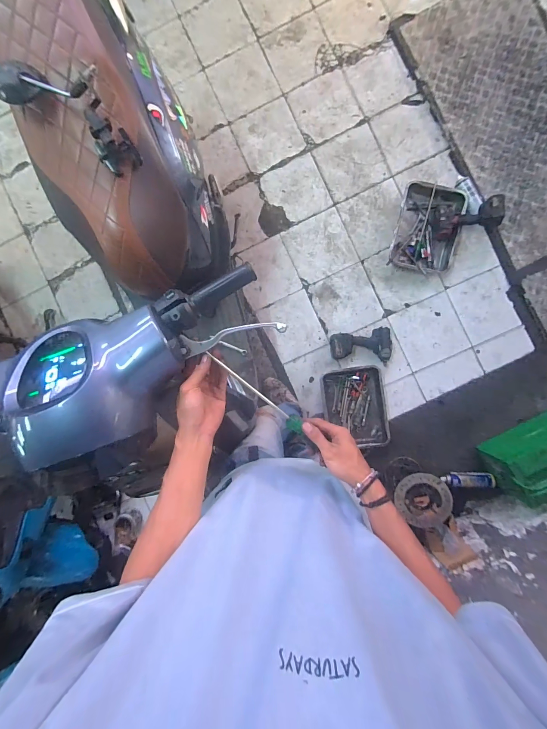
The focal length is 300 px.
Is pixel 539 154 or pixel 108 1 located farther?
pixel 539 154

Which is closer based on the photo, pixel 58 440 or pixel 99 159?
pixel 58 440

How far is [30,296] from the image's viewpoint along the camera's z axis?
1572mm

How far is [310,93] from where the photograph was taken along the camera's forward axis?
1475 millimetres

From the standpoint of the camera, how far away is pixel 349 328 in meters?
1.474

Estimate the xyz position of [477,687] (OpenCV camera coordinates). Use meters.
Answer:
(0.167, 0.264, 0.244)

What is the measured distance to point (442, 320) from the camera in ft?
4.714

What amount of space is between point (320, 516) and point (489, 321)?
141.7 cm

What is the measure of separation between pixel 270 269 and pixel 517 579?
1.586m

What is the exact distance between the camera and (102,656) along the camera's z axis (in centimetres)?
24.4

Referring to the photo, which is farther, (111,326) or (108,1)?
(108,1)

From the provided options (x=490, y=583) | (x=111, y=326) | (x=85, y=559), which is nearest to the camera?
(x=111, y=326)

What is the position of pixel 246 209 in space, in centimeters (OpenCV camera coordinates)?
(-13.8, -78.2, 150.7)

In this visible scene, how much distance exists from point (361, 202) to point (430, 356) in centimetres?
82.4

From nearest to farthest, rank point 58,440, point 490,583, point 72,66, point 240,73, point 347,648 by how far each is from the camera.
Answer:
point 347,648, point 58,440, point 72,66, point 490,583, point 240,73

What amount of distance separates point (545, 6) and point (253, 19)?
4.478 feet

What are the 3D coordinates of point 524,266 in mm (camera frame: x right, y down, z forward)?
(1188, -463, 1411)

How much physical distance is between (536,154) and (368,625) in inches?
78.93

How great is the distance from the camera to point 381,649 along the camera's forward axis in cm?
25.6

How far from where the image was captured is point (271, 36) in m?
1.478

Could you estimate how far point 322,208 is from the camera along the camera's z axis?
147.6 cm

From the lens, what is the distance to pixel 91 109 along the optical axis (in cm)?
65.9

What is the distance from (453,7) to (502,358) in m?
1.694
